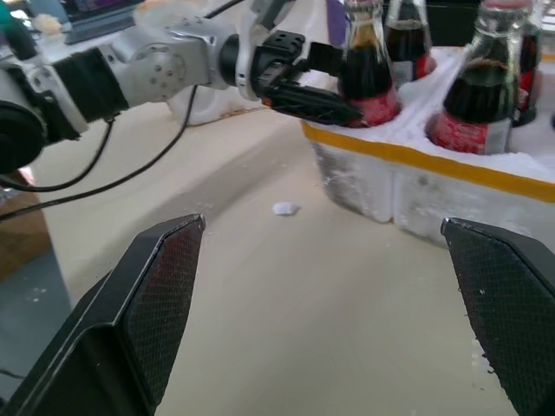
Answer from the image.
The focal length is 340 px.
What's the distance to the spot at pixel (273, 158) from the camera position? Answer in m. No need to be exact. 0.45 meters.
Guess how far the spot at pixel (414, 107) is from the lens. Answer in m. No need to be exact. 0.29 meters.
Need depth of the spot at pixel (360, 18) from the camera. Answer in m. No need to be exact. 0.25 meters.
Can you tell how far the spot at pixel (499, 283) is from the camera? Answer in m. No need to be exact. 0.08 meters.
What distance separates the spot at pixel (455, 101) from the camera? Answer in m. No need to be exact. 0.24 meters.
